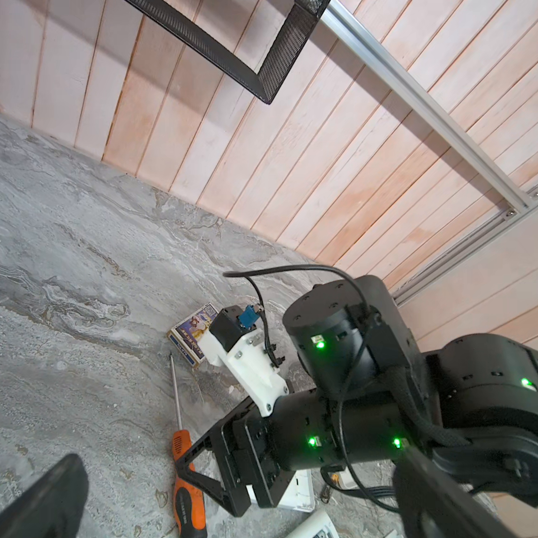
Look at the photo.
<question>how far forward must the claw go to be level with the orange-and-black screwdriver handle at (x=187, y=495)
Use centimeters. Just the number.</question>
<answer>13.3</answer>
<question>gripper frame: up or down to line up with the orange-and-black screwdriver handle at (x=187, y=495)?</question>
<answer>down</answer>
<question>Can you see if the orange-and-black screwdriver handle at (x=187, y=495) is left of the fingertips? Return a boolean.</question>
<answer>true</answer>
